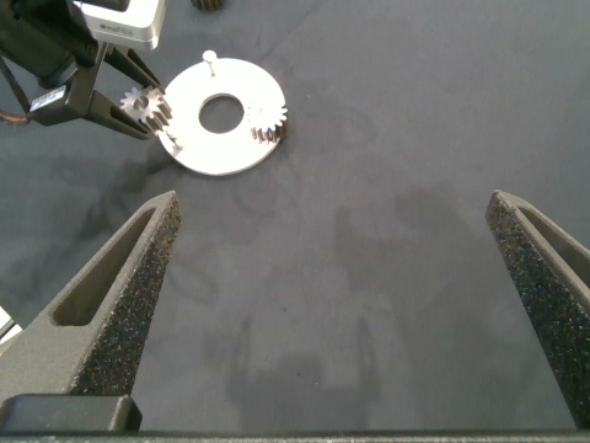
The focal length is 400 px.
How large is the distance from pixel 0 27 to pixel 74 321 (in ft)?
0.829

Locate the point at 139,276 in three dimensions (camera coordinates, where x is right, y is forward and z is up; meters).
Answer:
(-0.037, 0.094, -0.013)

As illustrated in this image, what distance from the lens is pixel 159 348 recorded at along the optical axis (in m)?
0.365

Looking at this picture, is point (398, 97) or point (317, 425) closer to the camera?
point (317, 425)

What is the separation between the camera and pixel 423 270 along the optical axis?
0.378 m

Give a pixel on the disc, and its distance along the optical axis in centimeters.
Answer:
(205, 155), 41.2 centimeters

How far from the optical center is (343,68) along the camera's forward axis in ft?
1.469

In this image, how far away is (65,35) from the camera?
0.272 m

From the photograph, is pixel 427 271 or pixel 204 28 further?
pixel 204 28

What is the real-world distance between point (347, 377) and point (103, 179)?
31.4 cm

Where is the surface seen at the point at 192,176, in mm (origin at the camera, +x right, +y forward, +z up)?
(-106, 415, 46)

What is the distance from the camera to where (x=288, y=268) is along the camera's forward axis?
383 millimetres

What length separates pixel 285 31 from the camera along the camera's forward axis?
1.530 ft

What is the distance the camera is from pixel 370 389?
349mm

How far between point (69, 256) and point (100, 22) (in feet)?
0.788

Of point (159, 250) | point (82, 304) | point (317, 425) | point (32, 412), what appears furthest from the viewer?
point (317, 425)

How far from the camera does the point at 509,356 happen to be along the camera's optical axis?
0.353 meters

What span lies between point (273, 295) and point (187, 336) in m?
0.087
